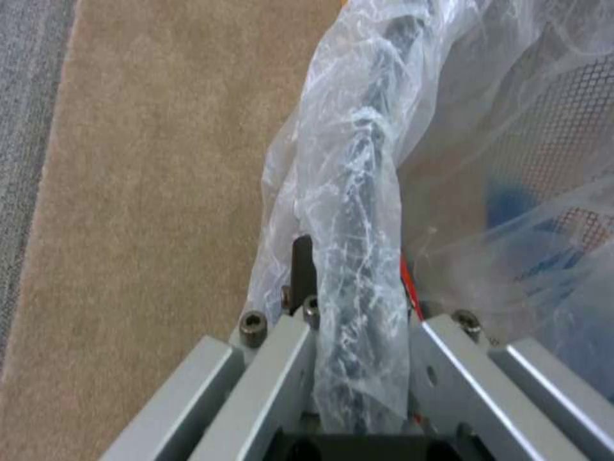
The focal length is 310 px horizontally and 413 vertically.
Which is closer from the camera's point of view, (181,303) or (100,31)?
(181,303)

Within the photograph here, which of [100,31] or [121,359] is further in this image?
[100,31]

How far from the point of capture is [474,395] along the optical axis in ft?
0.233

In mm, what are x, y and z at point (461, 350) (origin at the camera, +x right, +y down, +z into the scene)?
(40, 23, 80)

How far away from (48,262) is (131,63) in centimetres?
28.6

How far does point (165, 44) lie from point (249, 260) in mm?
353

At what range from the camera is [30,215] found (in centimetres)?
42.5

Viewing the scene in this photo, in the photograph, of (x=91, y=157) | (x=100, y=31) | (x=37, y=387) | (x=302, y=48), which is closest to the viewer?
(x=37, y=387)

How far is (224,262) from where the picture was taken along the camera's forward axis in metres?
0.481

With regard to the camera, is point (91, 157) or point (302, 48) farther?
point (302, 48)

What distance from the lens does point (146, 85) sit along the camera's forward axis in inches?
21.27

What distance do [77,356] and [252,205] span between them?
28.4 centimetres

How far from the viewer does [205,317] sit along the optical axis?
447 millimetres

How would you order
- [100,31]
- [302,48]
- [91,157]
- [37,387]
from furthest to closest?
1. [302,48]
2. [100,31]
3. [91,157]
4. [37,387]

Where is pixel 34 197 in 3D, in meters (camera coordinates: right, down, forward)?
(-0.378, -0.037, 0.434)

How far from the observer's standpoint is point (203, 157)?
20.86 inches

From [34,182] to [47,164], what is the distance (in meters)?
0.026

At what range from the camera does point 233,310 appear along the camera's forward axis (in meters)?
0.462

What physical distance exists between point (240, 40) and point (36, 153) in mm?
381

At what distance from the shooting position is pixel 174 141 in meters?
0.522

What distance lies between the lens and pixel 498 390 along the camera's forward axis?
0.069 metres

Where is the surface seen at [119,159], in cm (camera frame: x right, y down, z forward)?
(-28.9, -8.5, 48.5)

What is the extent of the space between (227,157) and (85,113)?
223 millimetres
